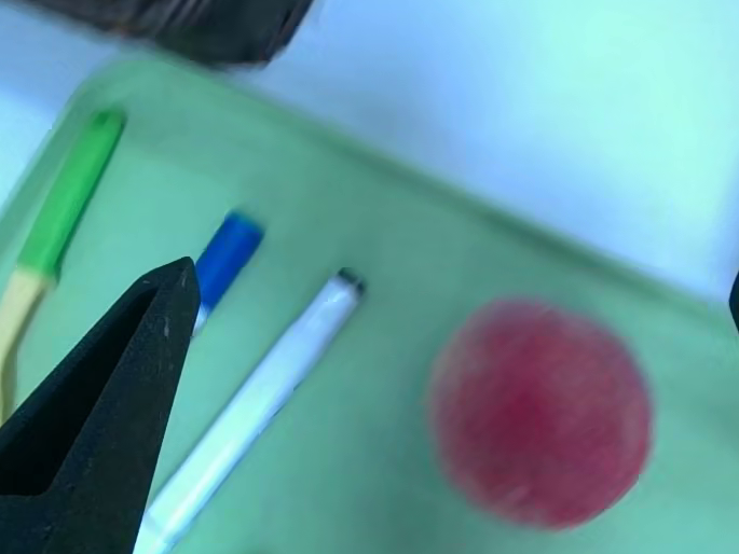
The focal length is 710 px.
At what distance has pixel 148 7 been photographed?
0.675ft

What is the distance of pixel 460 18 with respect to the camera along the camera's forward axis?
30.5cm

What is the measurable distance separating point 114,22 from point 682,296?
0.685 ft

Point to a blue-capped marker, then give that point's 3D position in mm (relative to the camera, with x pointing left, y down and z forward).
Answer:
[226, 253], at (54, -8, 271)

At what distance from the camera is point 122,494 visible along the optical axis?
9.4cm

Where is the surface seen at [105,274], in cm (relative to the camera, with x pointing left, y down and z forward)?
(10.7, -0.1, 29.2)

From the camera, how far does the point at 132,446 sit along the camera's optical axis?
0.098m

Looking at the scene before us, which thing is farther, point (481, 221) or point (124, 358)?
point (481, 221)

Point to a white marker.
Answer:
(246, 424)

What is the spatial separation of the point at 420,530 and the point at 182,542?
0.089 meters

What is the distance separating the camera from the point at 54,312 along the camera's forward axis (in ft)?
0.958

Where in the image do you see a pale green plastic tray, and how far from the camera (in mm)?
(377,526), 251 mm

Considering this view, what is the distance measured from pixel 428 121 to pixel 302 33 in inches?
2.80

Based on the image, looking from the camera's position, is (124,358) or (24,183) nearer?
(124,358)

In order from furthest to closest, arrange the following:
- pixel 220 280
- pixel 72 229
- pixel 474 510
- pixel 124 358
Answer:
pixel 72 229 > pixel 220 280 > pixel 474 510 > pixel 124 358

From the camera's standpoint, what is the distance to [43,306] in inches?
11.57

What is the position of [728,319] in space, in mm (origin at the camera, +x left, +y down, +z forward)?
(-131, 16, 249)

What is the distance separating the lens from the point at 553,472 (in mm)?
181

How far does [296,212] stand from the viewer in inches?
11.24

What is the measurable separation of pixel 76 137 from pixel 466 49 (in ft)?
0.559
